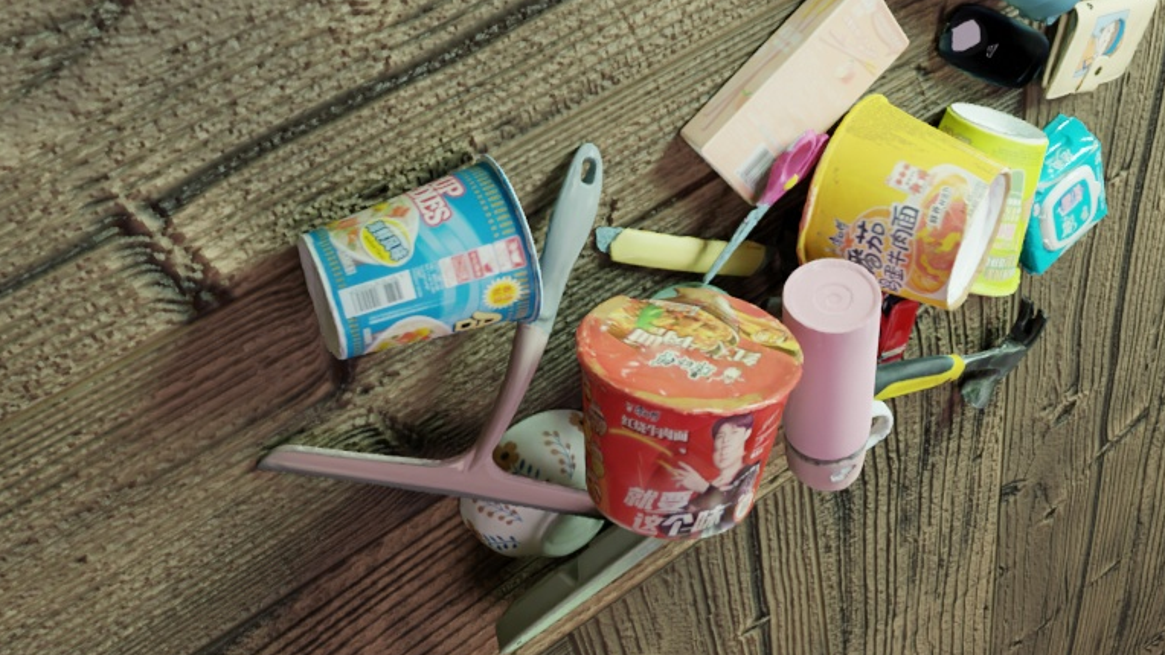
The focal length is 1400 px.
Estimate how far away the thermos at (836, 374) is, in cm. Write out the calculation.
Edges: (835, 258), (838, 491)
True size across the view: about 16.4 cm
Apparent size = sqrt((838 - 835)^2 + (491 - 258)^2) = 233 px
Depth = focal length * true size / apparent size = 1400 * 16.4 / 233 = 98.5 cm
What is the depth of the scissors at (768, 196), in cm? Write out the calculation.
Edges: (827, 134), (701, 281)
True size across the view: about 13.0 cm
Apparent size = sqrt((827 - 701)^2 + (281 - 134)^2) = 194 px
Depth = focal length * true size / apparent size = 1400 * 13.0 / 194 = 93.8 cm
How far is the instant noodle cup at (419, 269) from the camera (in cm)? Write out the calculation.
Edges: (310, 293), (530, 231)
True size across the view: about 12.4 cm
Apparent size = sqrt((530 - 310)^2 + (293 - 231)^2) = 229 px
Depth = focal length * true size / apparent size = 1400 * 12.4 / 229 = 75.8 cm
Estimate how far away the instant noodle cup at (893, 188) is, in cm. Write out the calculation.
Edges: (816, 165), (994, 233)
True size across the view: about 13.3 cm
Apparent size = sqrt((994 - 816)^2 + (233 - 165)^2) = 191 px
Depth = focal length * true size / apparent size = 1400 * 13.3 / 191 = 97.5 cm
